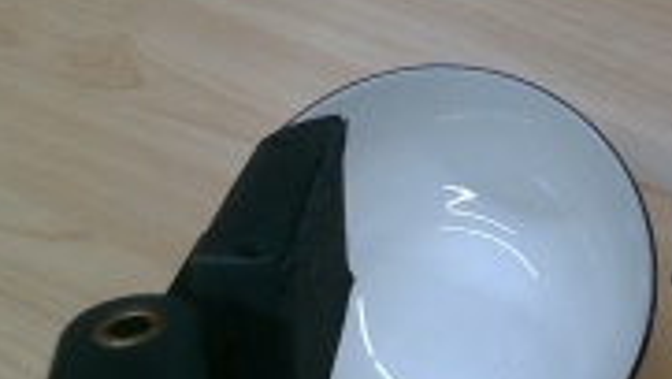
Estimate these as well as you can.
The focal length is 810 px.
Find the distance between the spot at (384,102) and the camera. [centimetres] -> 23.1 centimeters
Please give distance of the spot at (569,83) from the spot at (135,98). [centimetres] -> 17.2 centimeters
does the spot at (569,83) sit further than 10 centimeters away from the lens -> yes
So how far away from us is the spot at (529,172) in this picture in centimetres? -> 23.1 centimeters
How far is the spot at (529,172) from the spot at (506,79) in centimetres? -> 3.1 centimeters
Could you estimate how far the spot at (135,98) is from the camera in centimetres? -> 33.5 centimeters
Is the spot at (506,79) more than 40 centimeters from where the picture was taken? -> no
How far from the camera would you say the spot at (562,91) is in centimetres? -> 28.7 centimeters
